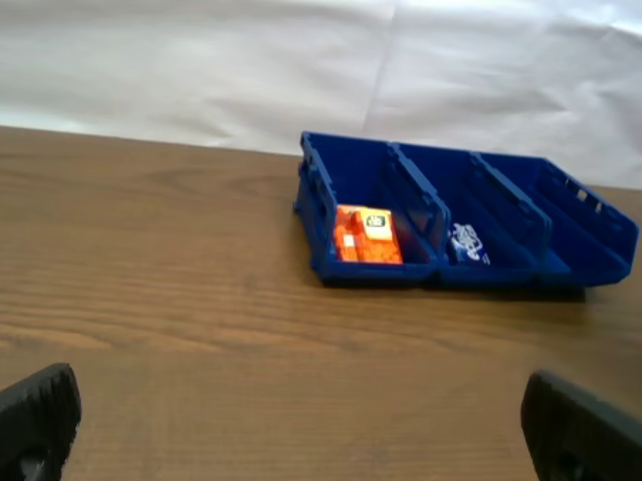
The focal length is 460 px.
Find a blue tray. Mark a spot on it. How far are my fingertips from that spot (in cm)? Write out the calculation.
Where the fingertips would meet: at (292, 397), depth: about 9.6 cm
Blue tray: at (526, 224), depth: about 41.4 cm
Forward = object depth - fingertip depth = 41.4 - 9.6 = 31.8 cm
Right of the fingertips: about 21.2 cm
Down from the fingertips: about -3.8 cm
Straight-line distance = sqrt(forward^2 + right^2 + down^2) = sqrt(31.8^2 + 21.2^2 + (-3.8)^2) = 38.4 cm
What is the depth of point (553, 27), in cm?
57.2
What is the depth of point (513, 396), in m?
0.326
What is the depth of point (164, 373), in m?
0.293
